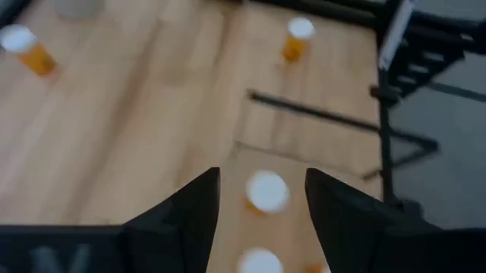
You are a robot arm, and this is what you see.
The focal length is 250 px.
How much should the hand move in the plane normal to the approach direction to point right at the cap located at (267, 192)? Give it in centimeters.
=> 1.6 centimeters to the right and 9.9 centimeters down
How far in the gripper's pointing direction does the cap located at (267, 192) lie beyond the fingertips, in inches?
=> 5.8 inches
